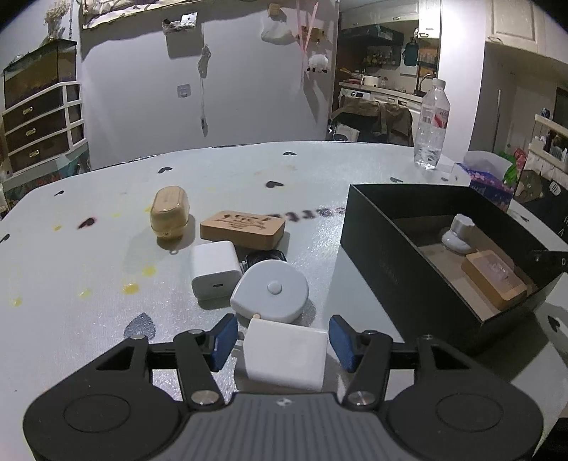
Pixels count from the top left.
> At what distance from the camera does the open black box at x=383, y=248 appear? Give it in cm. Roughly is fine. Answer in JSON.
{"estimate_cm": 20}
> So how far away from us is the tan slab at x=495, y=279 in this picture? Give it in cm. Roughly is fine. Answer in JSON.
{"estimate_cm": 21}
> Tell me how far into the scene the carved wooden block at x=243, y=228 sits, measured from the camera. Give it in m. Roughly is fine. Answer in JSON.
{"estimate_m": 0.24}
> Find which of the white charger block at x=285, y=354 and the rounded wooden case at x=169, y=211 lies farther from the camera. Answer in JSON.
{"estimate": "rounded wooden case"}
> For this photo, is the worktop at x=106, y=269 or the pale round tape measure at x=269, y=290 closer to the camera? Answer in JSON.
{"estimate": "pale round tape measure"}
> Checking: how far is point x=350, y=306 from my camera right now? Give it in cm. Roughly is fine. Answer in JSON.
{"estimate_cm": 21}
